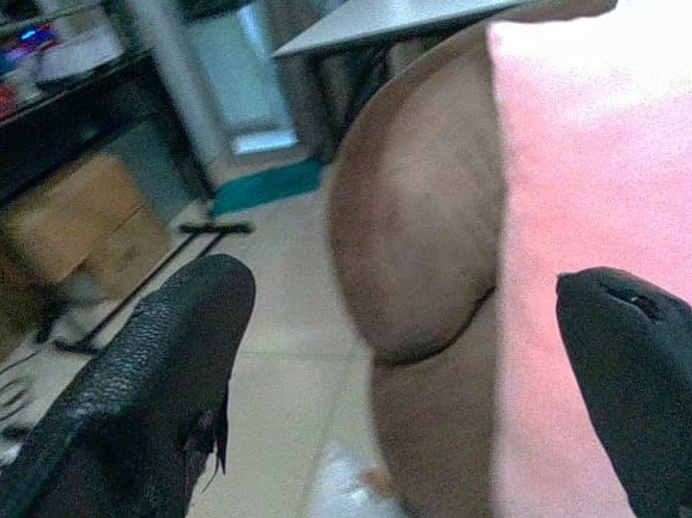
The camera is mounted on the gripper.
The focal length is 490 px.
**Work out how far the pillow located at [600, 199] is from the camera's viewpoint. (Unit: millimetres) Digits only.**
308

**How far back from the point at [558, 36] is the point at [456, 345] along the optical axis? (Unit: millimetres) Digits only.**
321

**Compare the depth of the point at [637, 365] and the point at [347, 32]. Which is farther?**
point at [347, 32]

